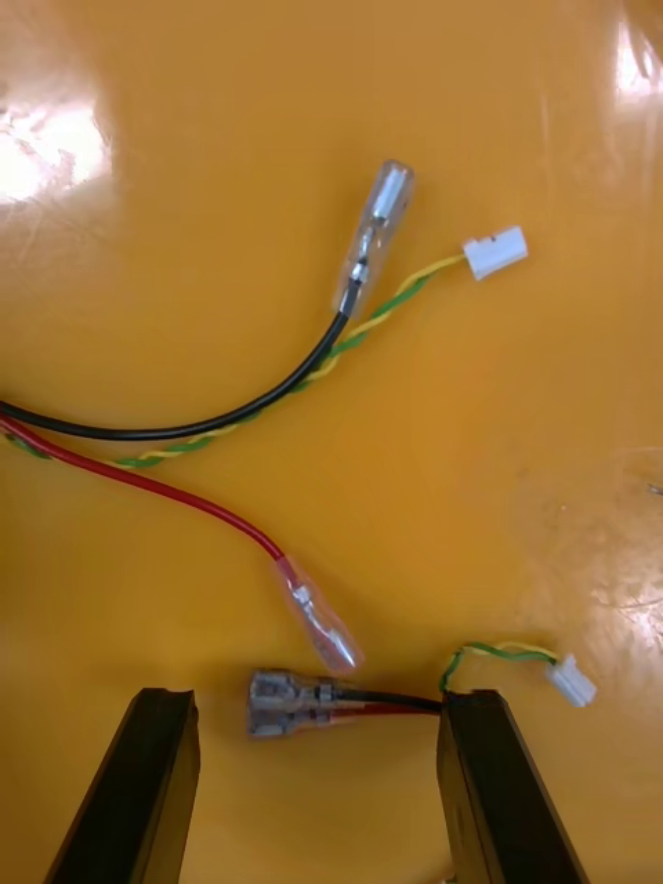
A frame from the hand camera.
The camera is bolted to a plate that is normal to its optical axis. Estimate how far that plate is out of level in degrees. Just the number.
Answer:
19
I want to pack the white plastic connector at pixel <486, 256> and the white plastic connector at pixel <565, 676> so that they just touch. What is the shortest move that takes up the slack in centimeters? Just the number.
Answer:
7
